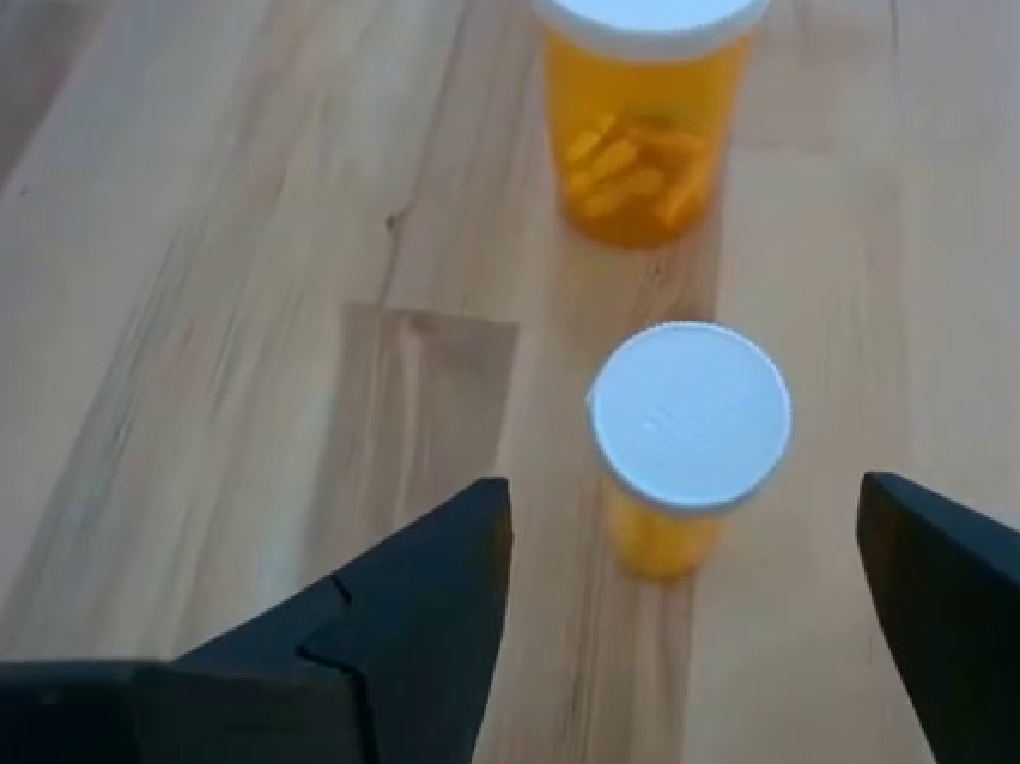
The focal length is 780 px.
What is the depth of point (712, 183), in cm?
18.4
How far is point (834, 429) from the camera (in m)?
0.17
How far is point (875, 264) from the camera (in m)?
0.19
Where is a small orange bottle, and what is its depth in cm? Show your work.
Location: (688, 393)
Edges: (603, 461), (788, 432)
Span in the image = sqrt((788 - 603)^2 + (461 - 432)^2) = 187 px
True span ≈ 2.5 cm
Distance = focal length * true span / span in the image = 780 * 2.5 / 187 = 10.4 cm
